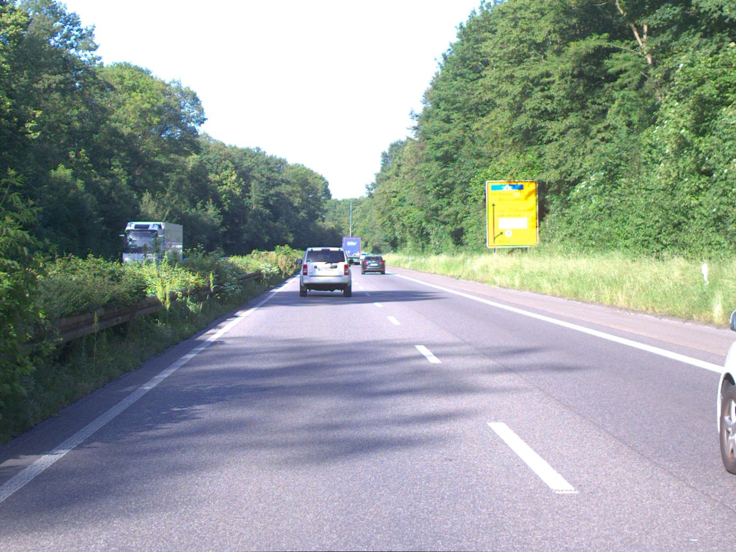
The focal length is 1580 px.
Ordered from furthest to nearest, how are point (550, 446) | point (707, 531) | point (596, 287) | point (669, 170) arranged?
point (669, 170) > point (596, 287) > point (550, 446) > point (707, 531)

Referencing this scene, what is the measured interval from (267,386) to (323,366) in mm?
2905

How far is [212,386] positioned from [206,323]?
1281cm

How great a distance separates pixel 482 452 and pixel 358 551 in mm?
4131

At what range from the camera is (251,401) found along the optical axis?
1620 cm

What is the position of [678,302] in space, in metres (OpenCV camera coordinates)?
(7.59, 0.65, 38.57)

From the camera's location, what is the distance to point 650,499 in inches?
390

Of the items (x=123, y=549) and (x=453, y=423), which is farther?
(x=453, y=423)

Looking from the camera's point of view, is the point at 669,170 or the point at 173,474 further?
the point at 669,170

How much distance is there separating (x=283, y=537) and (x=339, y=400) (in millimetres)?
7768

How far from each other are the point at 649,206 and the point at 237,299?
2230cm

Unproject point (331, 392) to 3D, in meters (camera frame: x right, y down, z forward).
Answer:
(-0.40, 1.27, 17.37)

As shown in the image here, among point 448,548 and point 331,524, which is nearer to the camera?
point 448,548

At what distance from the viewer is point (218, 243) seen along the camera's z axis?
145ft

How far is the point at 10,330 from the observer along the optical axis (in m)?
13.4

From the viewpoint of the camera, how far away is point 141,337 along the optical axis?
23.4 metres

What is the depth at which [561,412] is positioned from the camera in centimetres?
1525

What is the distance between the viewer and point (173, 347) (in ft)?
78.3

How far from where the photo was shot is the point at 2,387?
12383 mm

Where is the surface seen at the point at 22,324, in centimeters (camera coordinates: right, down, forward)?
(-293, 41, 1334)

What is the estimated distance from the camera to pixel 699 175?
5131 centimetres

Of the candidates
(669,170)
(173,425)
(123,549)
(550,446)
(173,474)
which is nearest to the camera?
(123,549)

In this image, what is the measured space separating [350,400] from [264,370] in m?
4.23
